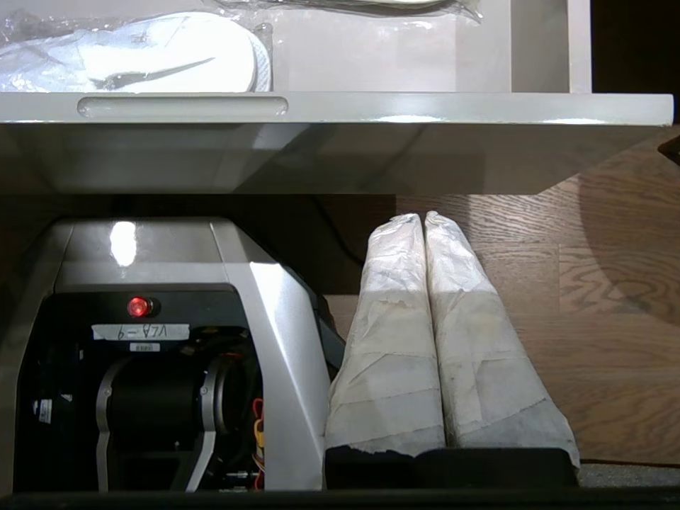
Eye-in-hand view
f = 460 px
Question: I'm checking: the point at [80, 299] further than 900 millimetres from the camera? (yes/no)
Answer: No.

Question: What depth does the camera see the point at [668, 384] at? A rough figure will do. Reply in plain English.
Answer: The z-distance from the camera to the point at [668, 384] is 77 centimetres.

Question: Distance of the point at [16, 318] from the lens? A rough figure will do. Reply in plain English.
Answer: The z-distance from the camera to the point at [16, 318] is 64 centimetres.

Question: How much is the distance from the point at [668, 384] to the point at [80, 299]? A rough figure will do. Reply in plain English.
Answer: The actual distance between the point at [668, 384] and the point at [80, 299] is close to 96 centimetres.

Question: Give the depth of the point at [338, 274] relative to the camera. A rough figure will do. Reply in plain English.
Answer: The distance from the camera to the point at [338, 274] is 84 centimetres.

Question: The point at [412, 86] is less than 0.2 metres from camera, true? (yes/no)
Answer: No.

